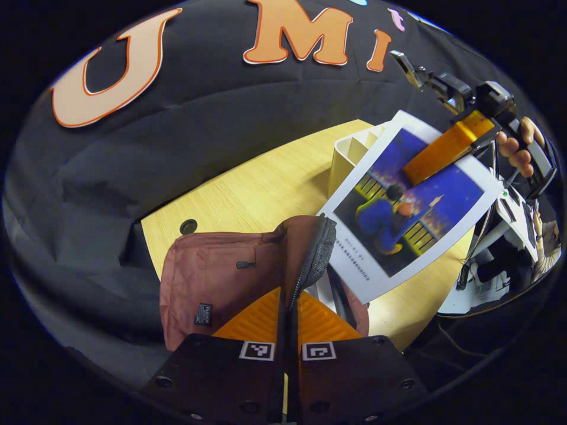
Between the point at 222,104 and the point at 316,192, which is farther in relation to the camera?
the point at 316,192

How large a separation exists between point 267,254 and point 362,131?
437mm

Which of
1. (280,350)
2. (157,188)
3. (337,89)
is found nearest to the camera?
(280,350)

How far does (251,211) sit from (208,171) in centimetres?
20.5

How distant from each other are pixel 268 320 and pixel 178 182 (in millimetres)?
527

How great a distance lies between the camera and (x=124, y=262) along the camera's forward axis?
1.198 feet

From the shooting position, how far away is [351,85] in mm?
549

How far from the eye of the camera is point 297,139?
2.444ft

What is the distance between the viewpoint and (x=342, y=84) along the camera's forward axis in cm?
52.8

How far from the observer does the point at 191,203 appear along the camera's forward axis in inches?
21.41

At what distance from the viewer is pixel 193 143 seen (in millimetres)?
421

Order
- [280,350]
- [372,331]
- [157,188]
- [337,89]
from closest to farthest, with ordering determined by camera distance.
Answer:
1. [280,350]
2. [372,331]
3. [157,188]
4. [337,89]

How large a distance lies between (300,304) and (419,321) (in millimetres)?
455

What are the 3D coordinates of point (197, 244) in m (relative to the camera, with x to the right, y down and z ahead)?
(-0.170, 0.072, 0.342)

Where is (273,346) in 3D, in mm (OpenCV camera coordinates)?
(-4, 67, 63)

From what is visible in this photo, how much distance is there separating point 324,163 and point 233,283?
539 mm

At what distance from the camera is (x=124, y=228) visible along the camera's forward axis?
419mm

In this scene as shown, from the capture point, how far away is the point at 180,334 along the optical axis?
223mm

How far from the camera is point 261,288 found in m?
0.314

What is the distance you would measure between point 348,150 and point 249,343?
50.7 cm

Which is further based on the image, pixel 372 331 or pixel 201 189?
pixel 201 189

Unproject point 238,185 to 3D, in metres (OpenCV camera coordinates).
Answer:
(-0.144, -0.098, 0.584)

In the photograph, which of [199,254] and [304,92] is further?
[304,92]
